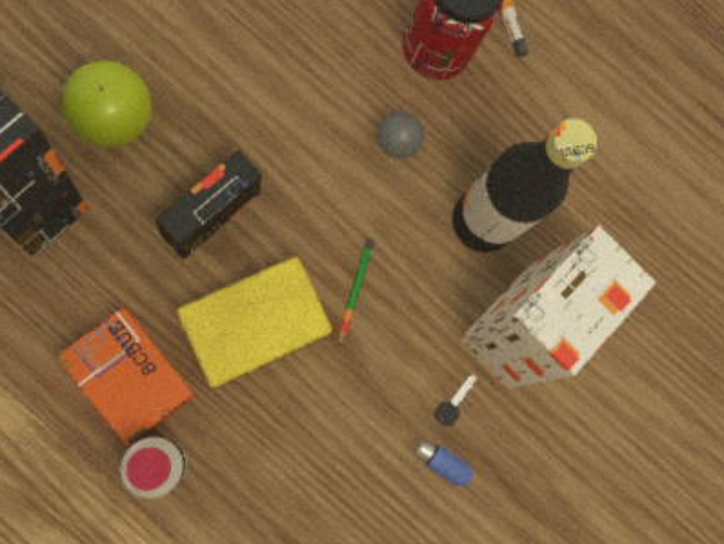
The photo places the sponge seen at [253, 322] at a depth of 75 centimeters.
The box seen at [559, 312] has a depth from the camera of 65 centimeters.
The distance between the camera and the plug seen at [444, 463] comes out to 76 centimeters.
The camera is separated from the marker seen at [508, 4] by 85 centimeters.
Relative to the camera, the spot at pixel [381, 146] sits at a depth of 80 centimeters.
